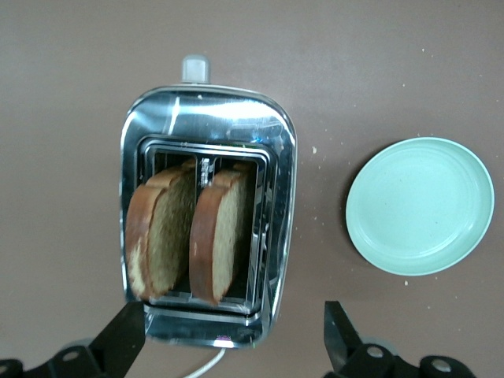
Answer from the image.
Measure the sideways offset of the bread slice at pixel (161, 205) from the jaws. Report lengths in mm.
63mm left
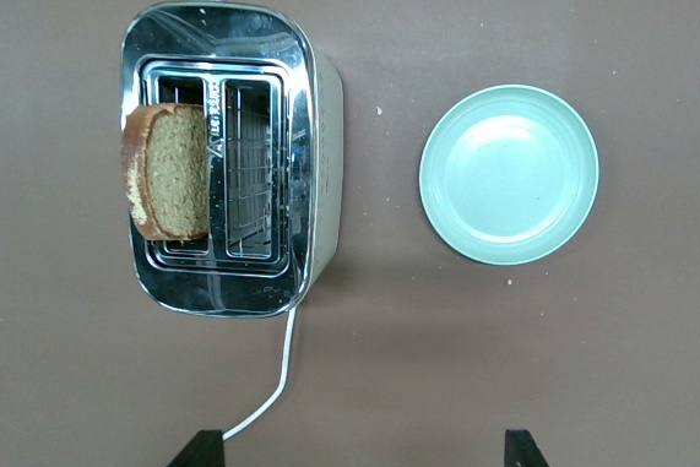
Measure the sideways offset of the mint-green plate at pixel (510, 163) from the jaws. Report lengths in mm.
140mm right
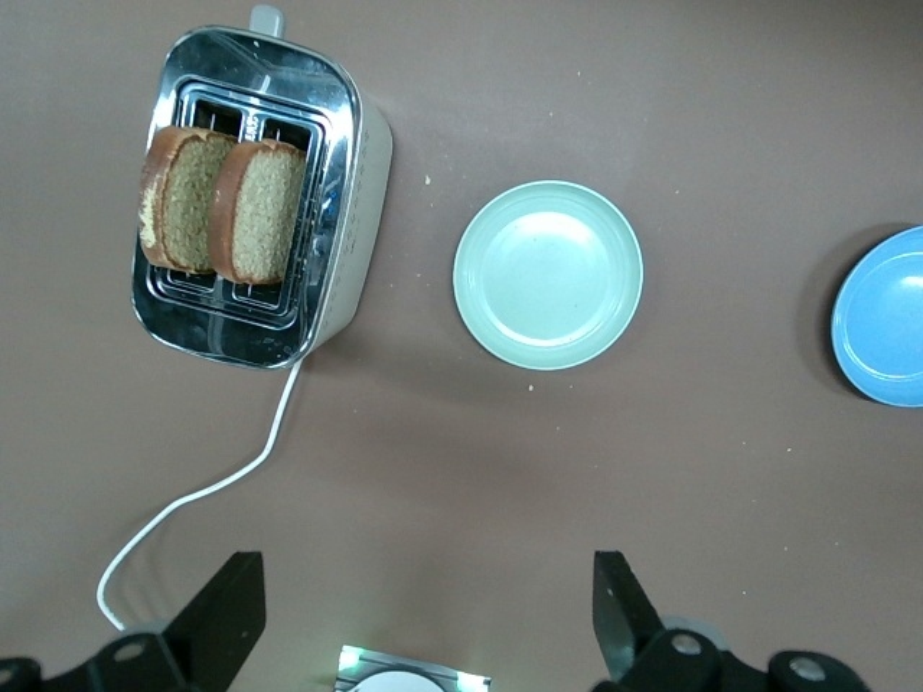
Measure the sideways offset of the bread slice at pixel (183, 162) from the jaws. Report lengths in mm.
185mm left
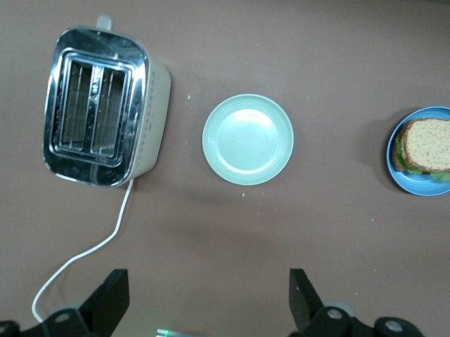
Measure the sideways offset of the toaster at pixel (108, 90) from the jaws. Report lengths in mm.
185mm left
